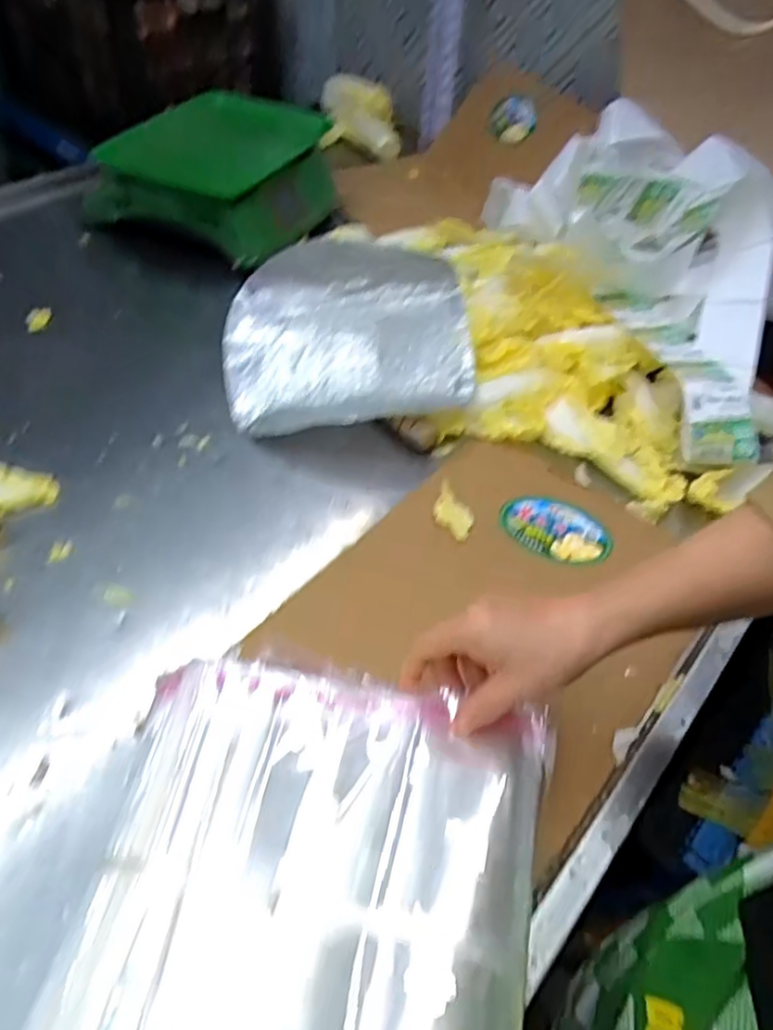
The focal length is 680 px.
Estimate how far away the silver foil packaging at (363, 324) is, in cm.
70.8
